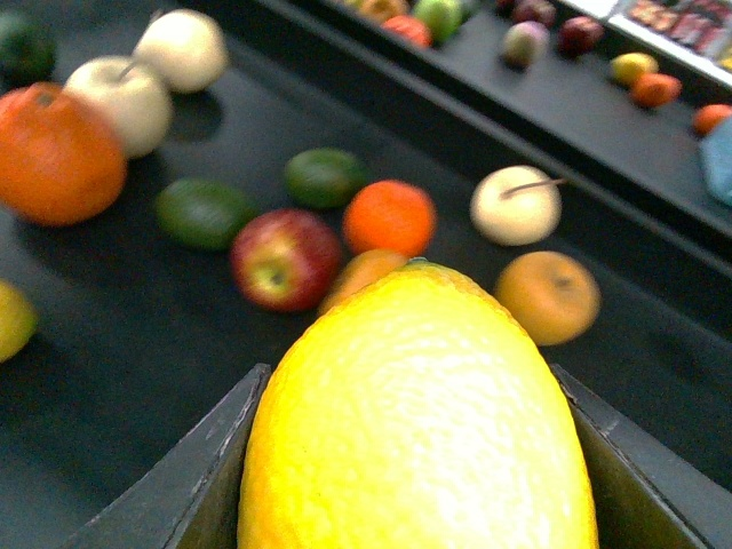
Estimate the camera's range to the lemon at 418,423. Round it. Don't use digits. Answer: Seven centimetres.
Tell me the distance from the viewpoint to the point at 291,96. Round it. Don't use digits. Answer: Sixty centimetres.
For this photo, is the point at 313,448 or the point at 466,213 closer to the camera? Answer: The point at 313,448.
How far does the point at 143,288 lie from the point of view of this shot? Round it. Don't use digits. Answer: Thirty-six centimetres.
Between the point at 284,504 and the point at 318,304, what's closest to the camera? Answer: The point at 284,504.
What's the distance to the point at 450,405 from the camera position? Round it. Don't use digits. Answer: Seven centimetres.
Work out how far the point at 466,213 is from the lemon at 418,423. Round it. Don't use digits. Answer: Fifty-one centimetres.
